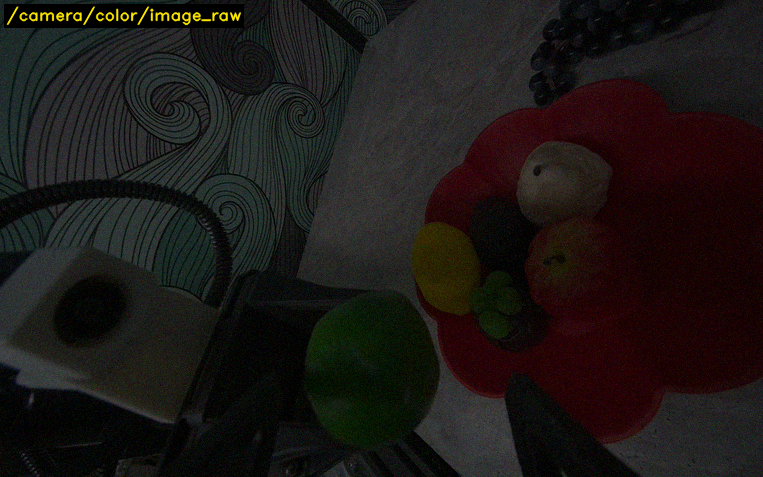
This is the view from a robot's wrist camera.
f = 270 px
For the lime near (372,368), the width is forty-four millimetres.
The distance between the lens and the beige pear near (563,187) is one hundred ninety-one millimetres.
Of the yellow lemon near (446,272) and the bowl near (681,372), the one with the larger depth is the yellow lemon.
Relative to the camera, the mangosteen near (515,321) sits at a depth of two hundred nine millimetres.
